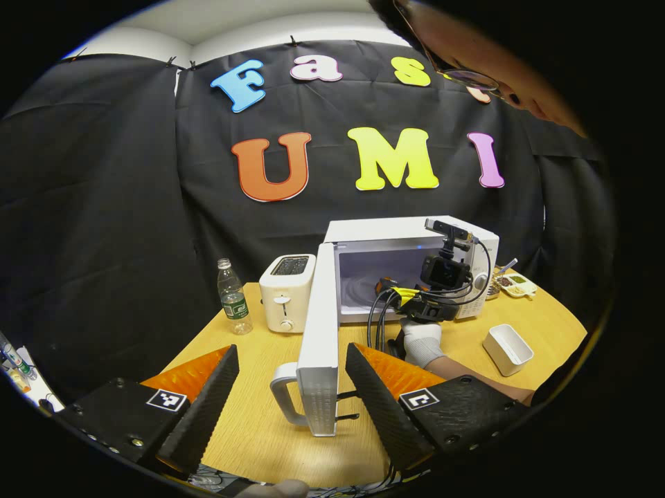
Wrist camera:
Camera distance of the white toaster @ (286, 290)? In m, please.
Somewhere near 0.469 metres.

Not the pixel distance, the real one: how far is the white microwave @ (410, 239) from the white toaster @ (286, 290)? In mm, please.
I get 295 millimetres.

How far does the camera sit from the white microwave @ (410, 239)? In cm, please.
Roughly 44.9 centimetres from the viewpoint.

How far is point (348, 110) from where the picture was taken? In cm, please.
Around 75.4 centimetres.

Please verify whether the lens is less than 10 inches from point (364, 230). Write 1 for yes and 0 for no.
0

